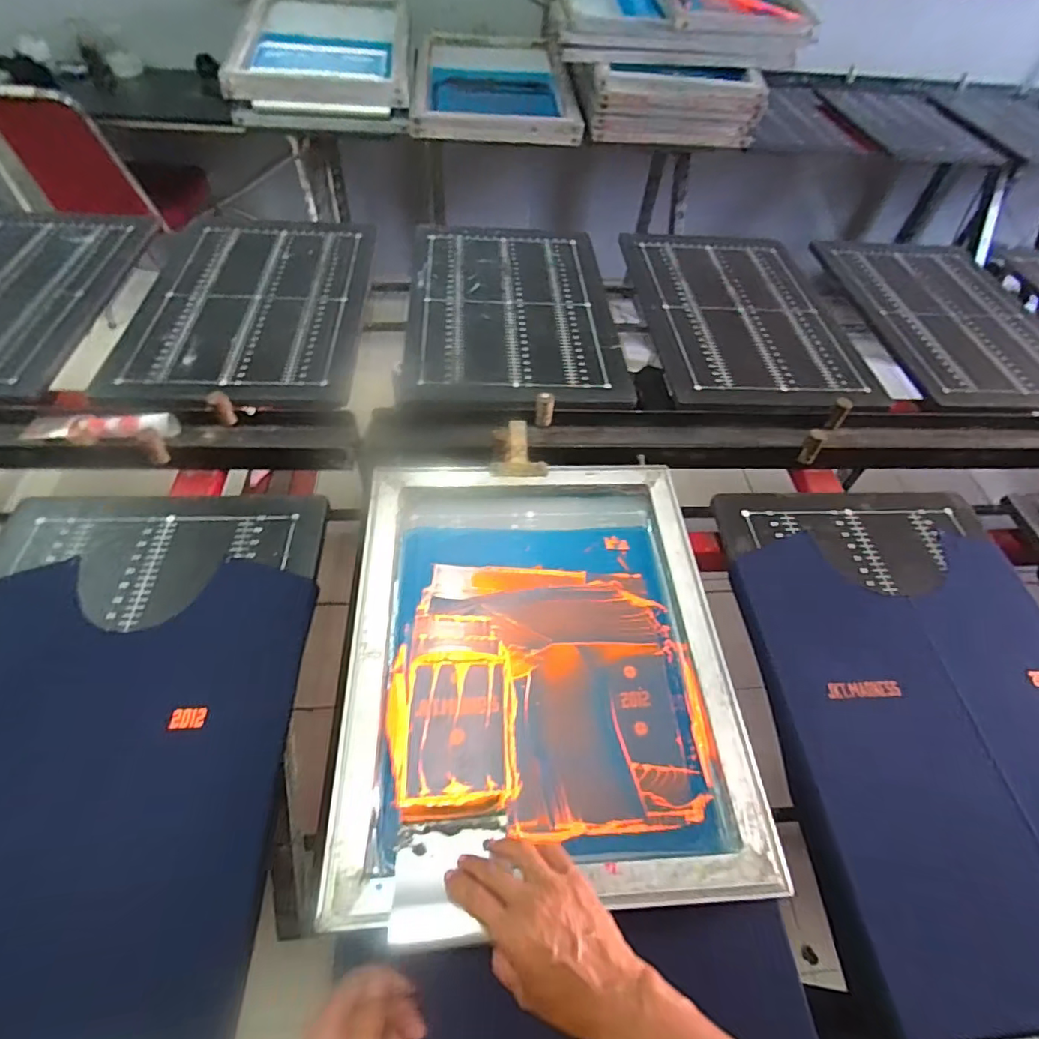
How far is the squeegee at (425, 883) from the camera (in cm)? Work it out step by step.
Endpoints: (443, 824), (443, 947)
Physical size ≈ 10.4 cm
Size in the image = 947 − 824 = 123 px
Focal length ≈ 540 px
Depth = focal length × physical size ÷ size in the image = 540 × 10.4 ÷ 123 = 45.7 cm
